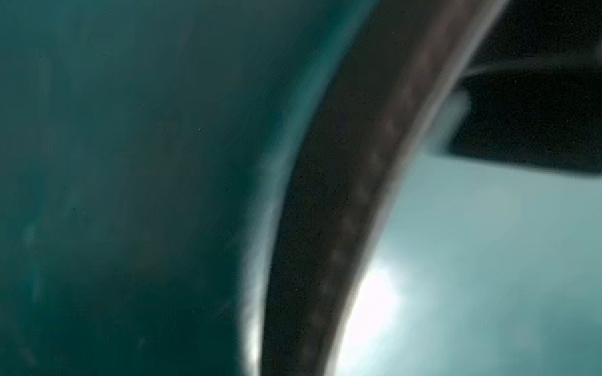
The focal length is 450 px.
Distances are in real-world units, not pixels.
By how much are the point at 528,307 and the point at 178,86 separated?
0.355 feet

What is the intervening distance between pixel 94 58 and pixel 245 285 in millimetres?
47

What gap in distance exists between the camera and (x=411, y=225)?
4.15 inches

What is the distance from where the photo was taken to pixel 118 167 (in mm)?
75

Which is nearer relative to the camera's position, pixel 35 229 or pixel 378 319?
pixel 35 229

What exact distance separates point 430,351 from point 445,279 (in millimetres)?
18

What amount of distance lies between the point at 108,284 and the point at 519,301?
4.20 inches

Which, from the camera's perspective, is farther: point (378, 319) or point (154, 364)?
point (378, 319)

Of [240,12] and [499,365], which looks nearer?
[240,12]

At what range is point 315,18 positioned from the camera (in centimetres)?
8.8

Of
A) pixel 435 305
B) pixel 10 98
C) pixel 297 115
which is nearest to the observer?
pixel 10 98

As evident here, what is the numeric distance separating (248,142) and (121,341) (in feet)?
0.139

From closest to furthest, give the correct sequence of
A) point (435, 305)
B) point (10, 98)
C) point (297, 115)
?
1. point (10, 98)
2. point (297, 115)
3. point (435, 305)

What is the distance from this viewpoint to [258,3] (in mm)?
82

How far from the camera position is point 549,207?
0.124 m

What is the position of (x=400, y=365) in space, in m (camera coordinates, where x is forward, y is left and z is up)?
(0.110, -0.024, -0.042)

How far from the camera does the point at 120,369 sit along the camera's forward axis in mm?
79

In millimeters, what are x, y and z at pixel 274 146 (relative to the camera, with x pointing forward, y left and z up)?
(88, 6, 7)

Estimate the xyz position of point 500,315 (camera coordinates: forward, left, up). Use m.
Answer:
(0.123, -0.053, -0.033)

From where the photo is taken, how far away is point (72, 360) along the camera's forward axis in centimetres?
7.5

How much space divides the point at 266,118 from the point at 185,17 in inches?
0.84

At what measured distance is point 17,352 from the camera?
7.0 centimetres

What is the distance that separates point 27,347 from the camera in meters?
0.071
